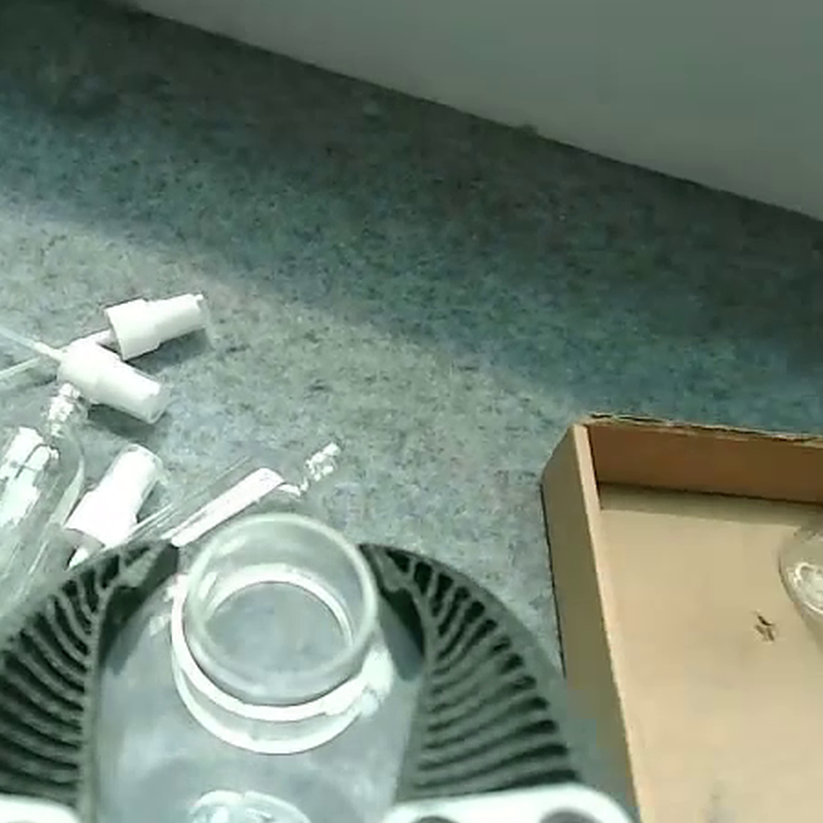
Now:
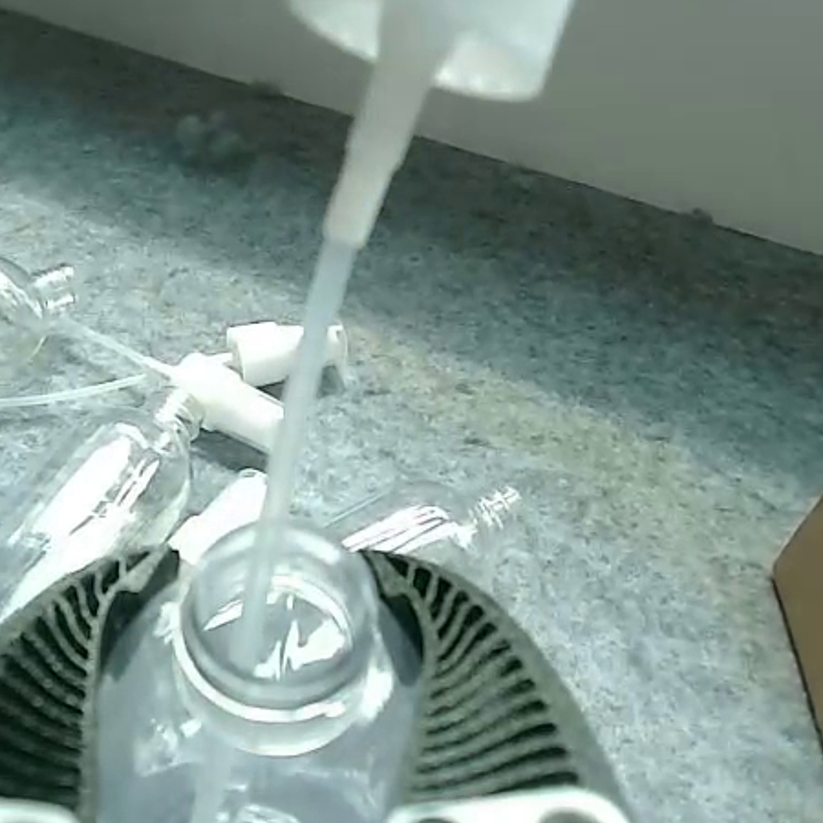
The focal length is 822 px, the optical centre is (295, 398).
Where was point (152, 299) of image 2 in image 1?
[36, 271]
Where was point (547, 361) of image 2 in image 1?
[383, 301]
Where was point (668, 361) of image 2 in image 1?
[484, 291]
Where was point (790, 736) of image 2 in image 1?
[536, 605]
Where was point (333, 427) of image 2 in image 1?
[202, 386]
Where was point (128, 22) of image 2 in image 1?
out of view
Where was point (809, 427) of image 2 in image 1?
[590, 344]
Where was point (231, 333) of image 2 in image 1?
[108, 313]
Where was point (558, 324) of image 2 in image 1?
[395, 263]
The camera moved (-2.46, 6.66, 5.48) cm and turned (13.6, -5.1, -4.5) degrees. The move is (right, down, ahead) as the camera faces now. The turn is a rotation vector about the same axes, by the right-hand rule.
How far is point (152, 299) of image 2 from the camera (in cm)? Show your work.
In image 1: (36, 271)
Lens distortion: small
With the camera's turn undone = (36, 271) rotated by (-13.6, 5.1, 4.5) degrees = (120, 451)
Shift in y = 451 - 299 = 152 px
Pixels from centre = 451 - 398 = 53 px
Depth = (focal length * move down - pixels from centre * move ahead) / shift = (822 * 6.66 - 53 * 5.48) / 152 = (5474.52 - 290.44) / 152 = 5184.08 / 152 = 34.1 cm
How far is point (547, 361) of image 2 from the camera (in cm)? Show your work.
In image 1: (383, 301)
Lens distortion: small
With the camera's turn undone = (383, 301) rotated by (-13.6, 5.1, 4.5) degrees = (458, 507)
Shift in y = 507 - 361 = 146 px
Pixels from centre = 507 - 398 = 109 px
Depth = (focal length * move down - pixels from centre * move ahead) / shift = (822 * 6.66 - 109 * 5.48) / 146 = (5474.52 - 597.32) / 146 = 4877.2 / 146 = 33.4 cm
